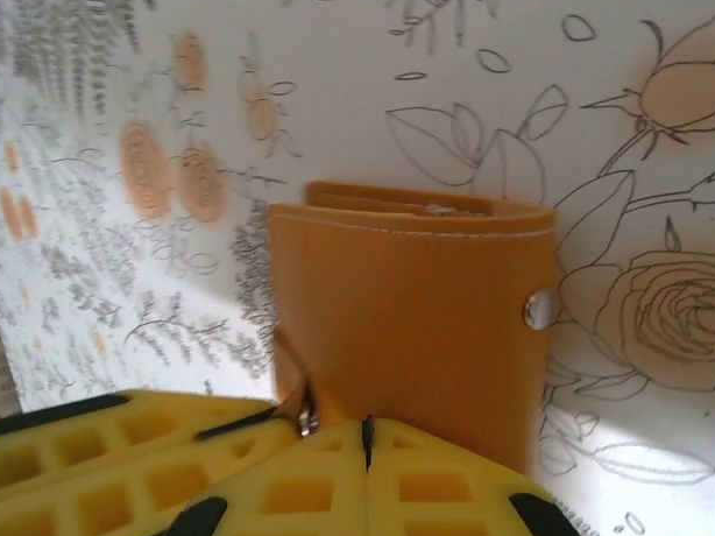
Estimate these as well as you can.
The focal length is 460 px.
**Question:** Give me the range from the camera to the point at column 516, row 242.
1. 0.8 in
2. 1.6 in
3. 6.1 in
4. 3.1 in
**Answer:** 4.

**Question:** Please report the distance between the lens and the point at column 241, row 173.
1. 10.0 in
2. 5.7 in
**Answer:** 2.

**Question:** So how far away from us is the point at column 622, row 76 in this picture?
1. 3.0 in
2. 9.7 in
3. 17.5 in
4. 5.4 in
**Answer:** 1.

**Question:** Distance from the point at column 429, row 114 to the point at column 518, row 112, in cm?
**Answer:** 2.0 cm

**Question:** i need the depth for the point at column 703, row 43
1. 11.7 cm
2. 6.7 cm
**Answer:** 2.

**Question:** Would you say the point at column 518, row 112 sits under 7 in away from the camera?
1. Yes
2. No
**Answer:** 1.

